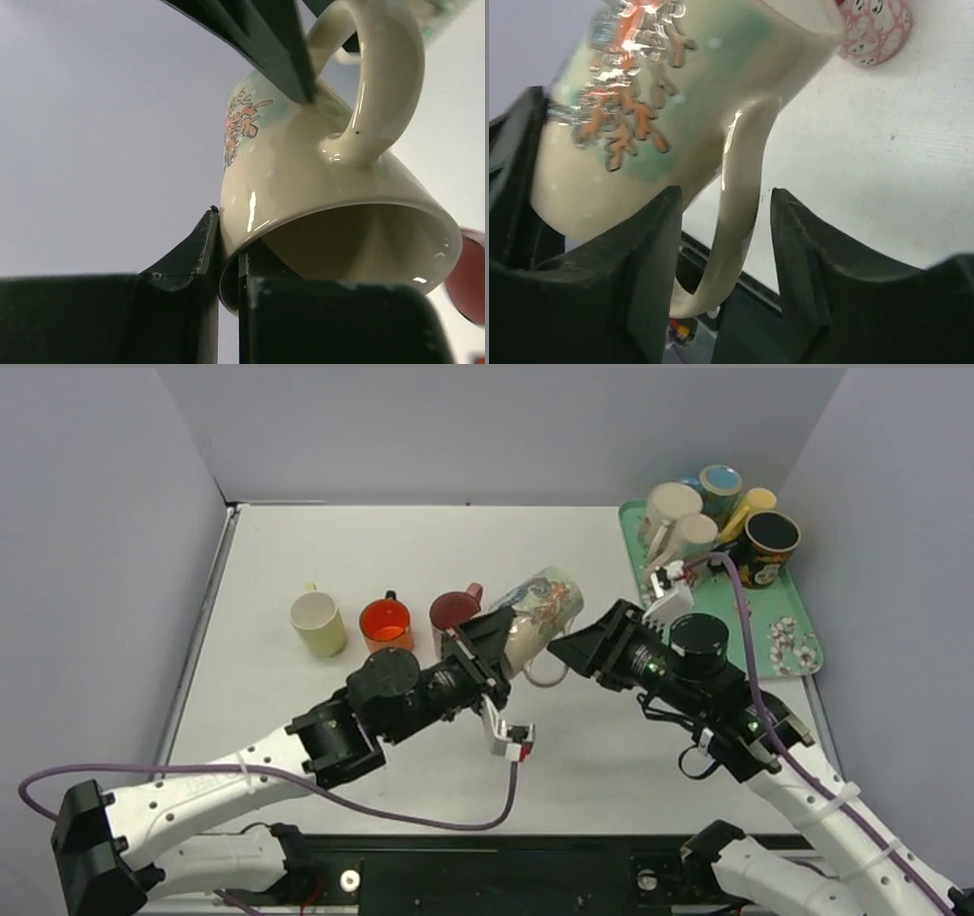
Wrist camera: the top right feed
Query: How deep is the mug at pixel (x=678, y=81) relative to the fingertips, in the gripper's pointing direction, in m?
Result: 0.012 m
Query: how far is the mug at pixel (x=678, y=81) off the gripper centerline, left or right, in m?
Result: left 0.015 m
